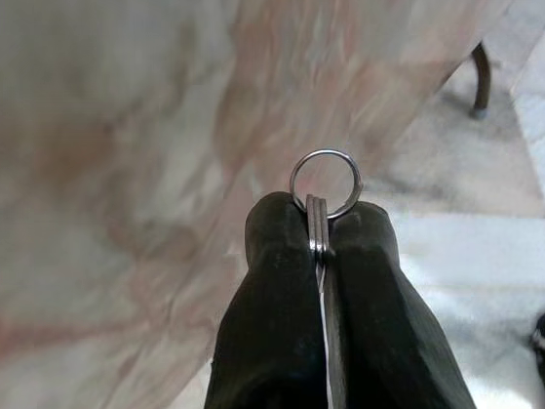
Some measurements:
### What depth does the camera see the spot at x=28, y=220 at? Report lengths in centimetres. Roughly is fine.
Approximately 11 cm.

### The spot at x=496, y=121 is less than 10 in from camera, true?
No.

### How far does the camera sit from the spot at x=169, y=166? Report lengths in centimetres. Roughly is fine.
That's 14 cm.

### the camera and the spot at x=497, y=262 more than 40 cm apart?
Yes.

